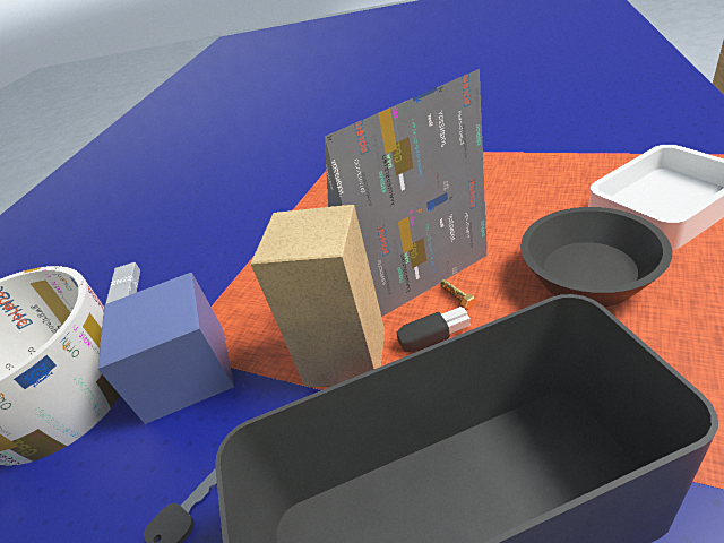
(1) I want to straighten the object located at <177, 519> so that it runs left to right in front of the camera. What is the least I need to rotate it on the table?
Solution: ~52°
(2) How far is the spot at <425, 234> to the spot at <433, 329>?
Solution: ~6.2 cm
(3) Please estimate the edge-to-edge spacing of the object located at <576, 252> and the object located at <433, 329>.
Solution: ~4.8 cm
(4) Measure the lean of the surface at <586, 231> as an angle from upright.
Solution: ~28°
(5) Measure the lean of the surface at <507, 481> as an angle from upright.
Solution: ~90°
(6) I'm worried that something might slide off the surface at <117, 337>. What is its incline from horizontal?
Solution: ~0°
